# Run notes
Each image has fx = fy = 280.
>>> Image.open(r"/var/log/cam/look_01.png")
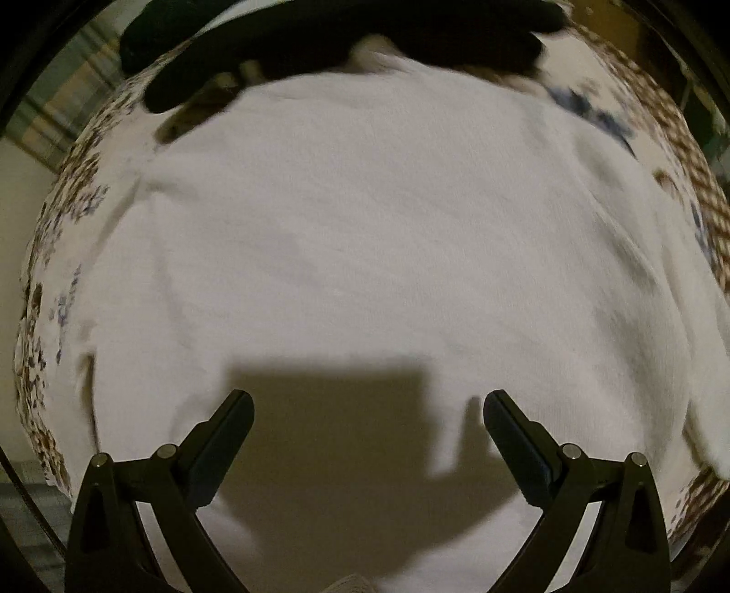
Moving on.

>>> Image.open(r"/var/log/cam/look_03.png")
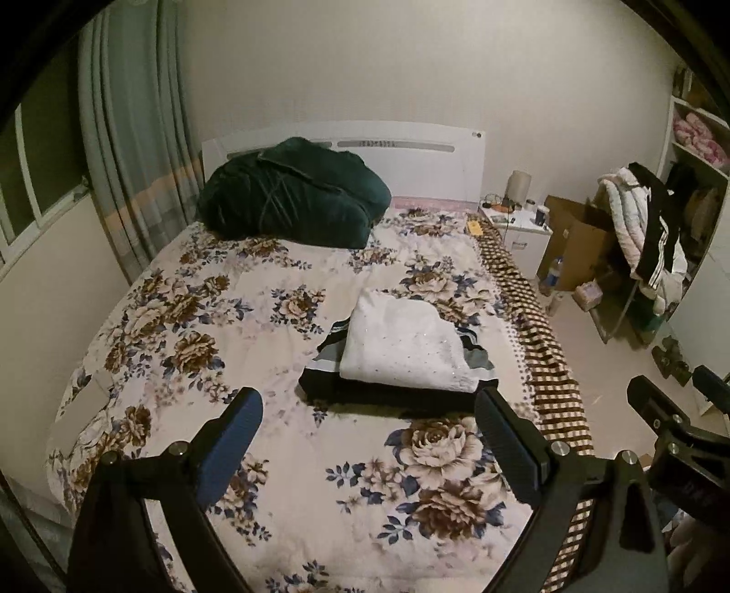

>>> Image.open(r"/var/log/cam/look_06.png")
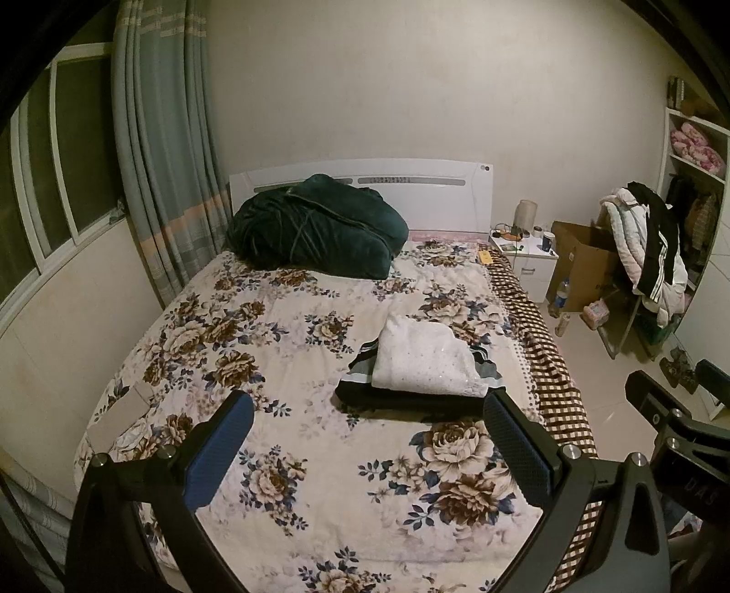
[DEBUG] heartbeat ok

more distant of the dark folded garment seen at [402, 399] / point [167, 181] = point [167, 181]
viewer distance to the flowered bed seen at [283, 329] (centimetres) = 96
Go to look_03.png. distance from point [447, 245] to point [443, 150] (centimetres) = 70
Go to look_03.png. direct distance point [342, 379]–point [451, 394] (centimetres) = 22
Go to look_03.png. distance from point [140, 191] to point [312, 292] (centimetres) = 114
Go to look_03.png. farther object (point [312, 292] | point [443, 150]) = point [443, 150]
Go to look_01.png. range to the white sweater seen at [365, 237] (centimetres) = 16
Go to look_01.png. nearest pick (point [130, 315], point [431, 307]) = point [431, 307]
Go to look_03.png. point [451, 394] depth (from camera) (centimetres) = 54
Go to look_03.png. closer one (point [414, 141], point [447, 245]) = point [447, 245]
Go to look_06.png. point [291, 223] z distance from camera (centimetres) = 122
